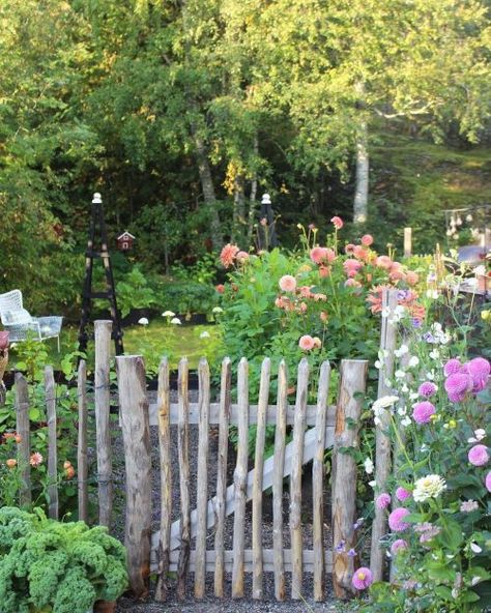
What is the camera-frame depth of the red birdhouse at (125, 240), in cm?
1398.4
